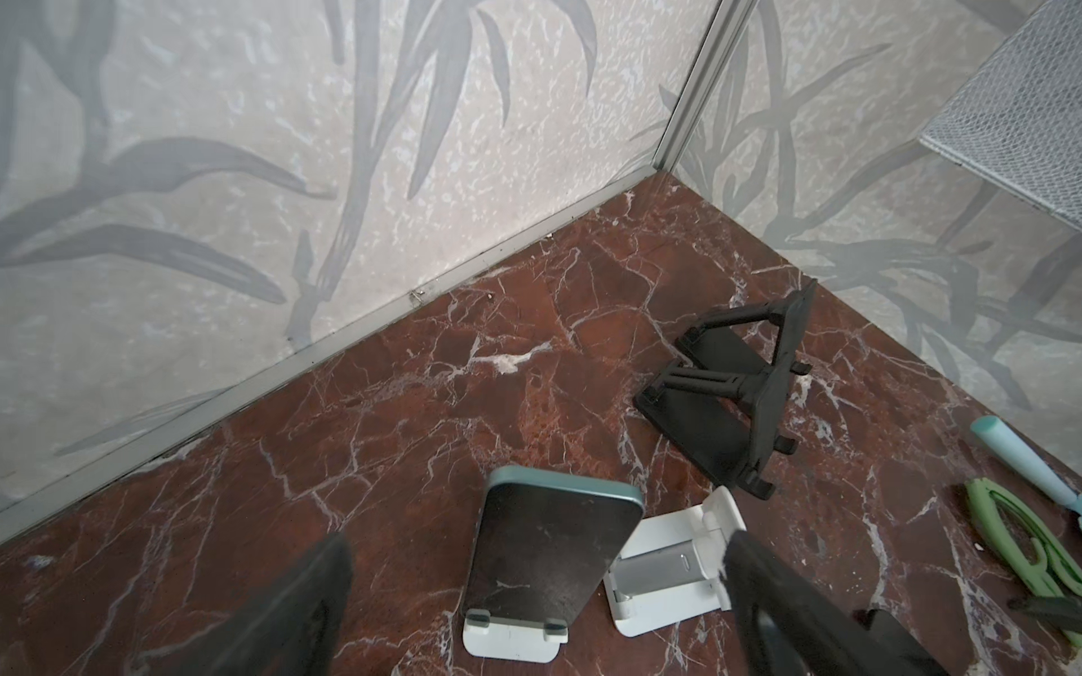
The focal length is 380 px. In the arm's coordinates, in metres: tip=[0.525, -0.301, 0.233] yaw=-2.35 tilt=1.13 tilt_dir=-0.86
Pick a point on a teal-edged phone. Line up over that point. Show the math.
Teal-edged phone: at (545, 578)
Where the gripper would land: (493, 602)
Gap right in the picture ≈ 0.025 m
Gap up in the picture ≈ 0.008 m
Picture right, in the arm's axes = (cos(yaw), sin(yaw)) = (cos(-2.35), sin(-2.35)) = (-0.703, -0.711)
Picture up, in the arm's axes = (-sin(yaw), cos(yaw)) = (0.711, -0.703)
Move = gap right × picture right + gap up × picture up = 0.025 × (-0.703, -0.711) + 0.008 × (0.711, -0.703) = (-0.012, -0.023) m
Target = tip + move = (0.525, -0.301) + (-0.012, -0.023) = (0.513, -0.324) m
Distance to move = √((-0.012)² + (-0.023)²) = 0.026 m
Lined up already (within 0.02 m)? 0.026 ≥ 0.02, so no
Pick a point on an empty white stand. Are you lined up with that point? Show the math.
Empty white stand: at (660, 578)
Where the gripper would land: (493, 602)
Gap right in the picture ≈ 0.110 m
Gap up in the picture ≈ 0.014 m
Picture right, in the arm's axes = (cos(yaw), sin(yaw)) = (cos(-2.35), sin(-2.35)) = (-0.703, -0.711)
Picture up, in the arm's axes = (-sin(yaw), cos(yaw)) = (0.711, -0.703)
Move = gap right × picture right + gap up × picture up = 0.110 × (-0.703, -0.711) + 0.014 × (0.711, -0.703) = (-0.067, -0.088) m
Target = tip + move = (0.525, -0.301) + (-0.067, -0.088) = (0.458, -0.389) m
Distance to move = √((-0.067)² + (-0.088)²) = 0.111 m
Lined up (within 0.02 m)? 0.111 ≥ 0.02, so no
